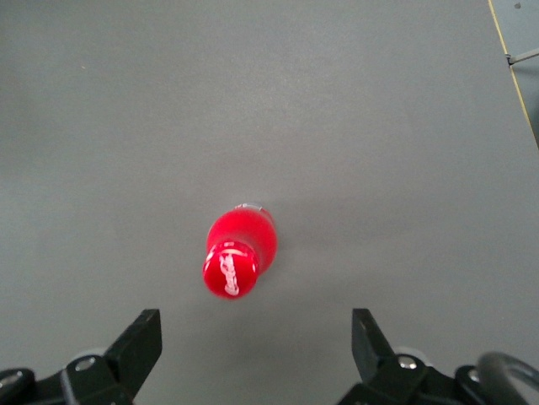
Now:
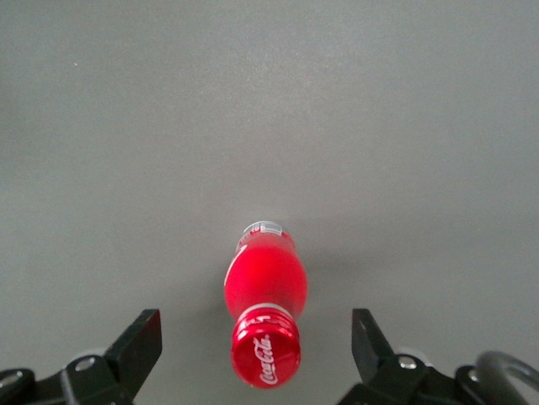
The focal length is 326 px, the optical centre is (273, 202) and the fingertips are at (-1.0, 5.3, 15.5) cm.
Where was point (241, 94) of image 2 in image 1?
[226, 91]
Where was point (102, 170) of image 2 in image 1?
[104, 159]
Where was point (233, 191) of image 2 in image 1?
[221, 176]
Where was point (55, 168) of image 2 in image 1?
[63, 157]
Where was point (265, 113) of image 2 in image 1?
[248, 107]
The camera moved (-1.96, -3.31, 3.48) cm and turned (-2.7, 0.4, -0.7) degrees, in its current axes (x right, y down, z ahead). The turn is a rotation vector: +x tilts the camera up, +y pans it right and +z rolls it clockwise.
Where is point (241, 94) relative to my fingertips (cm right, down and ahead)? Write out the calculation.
Same point in image 1: (226, 91)
Lens distortion: small
Corrected for the turn = (226, 91) rotated by (2.7, -0.4, 0.7) degrees = (224, 73)
Disparity in y = 73 - 94 = -21 px
Pixels from centre = 73 - 202 = -129 px
Depth = (focal length * move down - pixels from centre * move ahead) / disparity = (326 * (-3.31) - (-129) * 3.48) / (-21) = (-1079.06 - (-448.92)) / (-21) = -630.14 / (-21) = 30.0 cm
Right of the camera: about -3.0 cm
Down from the camera: about -10.1 cm
Offset = (right, down, depth) - fingertips = (-3.0, -10.1, 30.0) - (-1.0, 5.3, 15.5) = (-2.0, -15.4, 14.5) cm
Is that point where the fingertips would close? no
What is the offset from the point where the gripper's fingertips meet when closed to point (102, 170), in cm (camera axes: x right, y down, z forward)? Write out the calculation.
Same point in image 1: (104, 159)
Lens distortion: small
Corrected for the turn = (104, 159) rotated by (2.7, -0.4, 0.7) degrees = (100, 141)
Disparity in y = 141 - 170 = -29 px
Pixels from centre = 141 - 202 = -61 px
Depth = (focal length * move down - pixels from centre * move ahead) / disparity = (326 * (-3.31) - (-61) * 3.48) / (-29) = (-1079.06 - (-212.28)) / (-29) = -866.78 / (-29) = 29.9 cm
Right of the camera = (x - centre x) * depth / focal length = (102 - 273) * 29.9 / 326 = -15.7 cm
Down from the camera = (y - centre y) * depth / focal length = (170 - 202) * 29.9 / 326 = -2.9 cm
Offset = (right, down, depth) - fingertips = (-15.7, -2.9, 29.9) - (-1.0, 5.3, 15.5) = (-14.7, -8.2, 14.4) cm
Is that point where the fingertips would close? no
